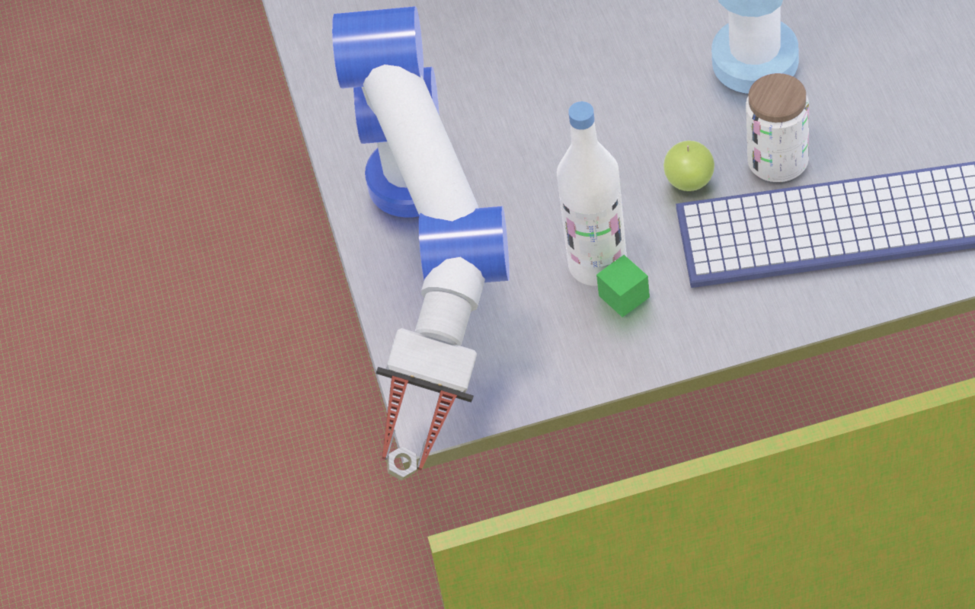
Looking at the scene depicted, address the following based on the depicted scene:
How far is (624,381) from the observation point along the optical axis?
120.66 inches

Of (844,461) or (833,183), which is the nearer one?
(844,461)

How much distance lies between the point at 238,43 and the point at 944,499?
2.113 metres

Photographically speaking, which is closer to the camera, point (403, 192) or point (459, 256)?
point (459, 256)

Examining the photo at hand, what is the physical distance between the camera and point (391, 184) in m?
3.242

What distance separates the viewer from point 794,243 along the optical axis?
3.142 meters

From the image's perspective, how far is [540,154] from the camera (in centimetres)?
329.1

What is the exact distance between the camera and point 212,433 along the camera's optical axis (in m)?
3.957

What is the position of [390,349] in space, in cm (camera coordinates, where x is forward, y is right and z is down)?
(313.0, -12.3, 5.6)

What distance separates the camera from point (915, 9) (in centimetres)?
337.4

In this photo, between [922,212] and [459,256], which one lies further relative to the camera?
[922,212]

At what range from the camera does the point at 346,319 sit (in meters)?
4.063

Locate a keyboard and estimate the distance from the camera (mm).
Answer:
(829, 224), 3153 mm

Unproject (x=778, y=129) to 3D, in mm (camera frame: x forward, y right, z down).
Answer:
(3129, 369, -222)

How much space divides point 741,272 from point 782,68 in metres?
0.327

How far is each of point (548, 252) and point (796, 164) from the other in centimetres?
34.0

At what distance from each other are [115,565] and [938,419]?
5.503ft

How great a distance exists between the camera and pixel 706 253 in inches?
124.01

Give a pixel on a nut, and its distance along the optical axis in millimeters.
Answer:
(406, 454), 2860 millimeters
